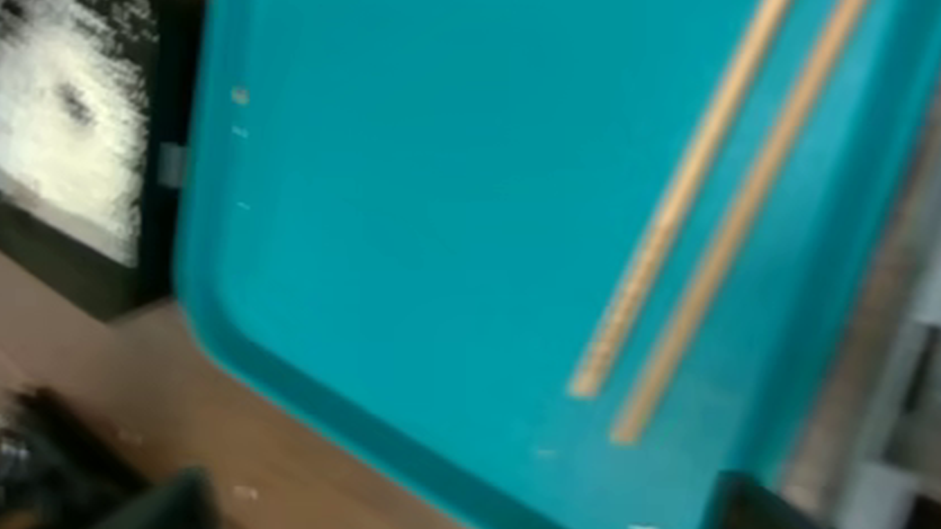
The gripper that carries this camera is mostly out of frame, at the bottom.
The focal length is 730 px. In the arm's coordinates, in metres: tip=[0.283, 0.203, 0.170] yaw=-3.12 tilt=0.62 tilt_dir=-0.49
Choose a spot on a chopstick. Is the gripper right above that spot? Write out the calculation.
Chopstick: at (714, 264)
Spot straight below the gripper: (740, 284)
Error right in the picture ≈ -0.009 m
Error up in the picture ≈ 0.005 m
Picture right, in the arm's axes = (cos(yaw), sin(yaw)) = (cos(-3.12), sin(-3.12)) = (-1.000, -0.022)
Picture up, in the arm's axes = (-sin(yaw), cos(yaw)) = (0.022, -1.000)
Move = error right * picture right + error up * picture up = -0.009 * (-1.000, -0.022) + 0.005 * (0.022, -1.000) = (0.009, -0.005) m
Goal = tip + move = (0.283, 0.203) + (0.009, -0.005) = (0.292, 0.198) m
Length of the move = sqrt(0.009^2 + (-0.005)^2) = 0.010 m
Lined up (within 0.02 m)? 0.010 < 0.02, so yes
